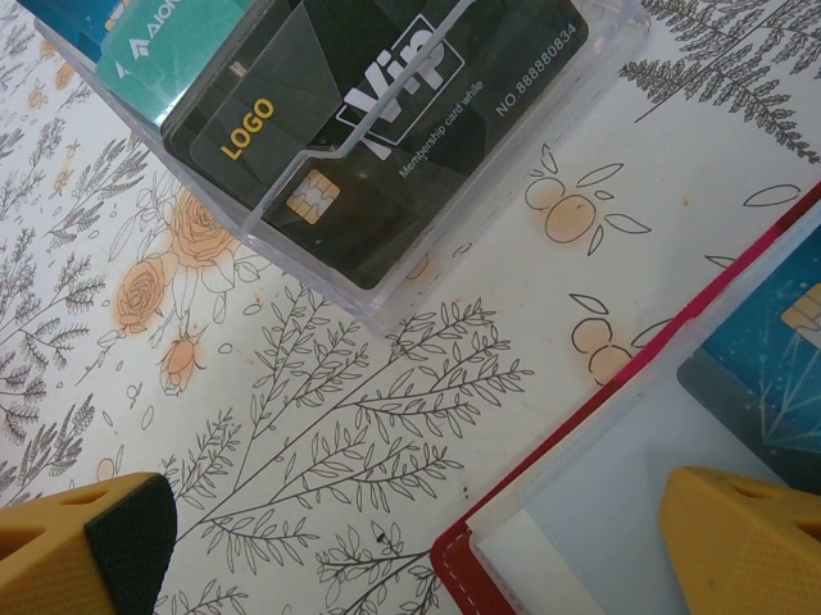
**Question:** Should the end effector go left or right so it's aligned with the teal credit card @ (163, 41)?
**Answer:** left

**Question:** in gripper-cam coordinates, is the teal credit card @ (163, 41) an up move or a down move?
**Answer:** up

**Question:** would 4 centimetres of forward travel leave the gripper short of the teal credit card @ (163, 41)
Reply YES or NO.
**Answer:** YES

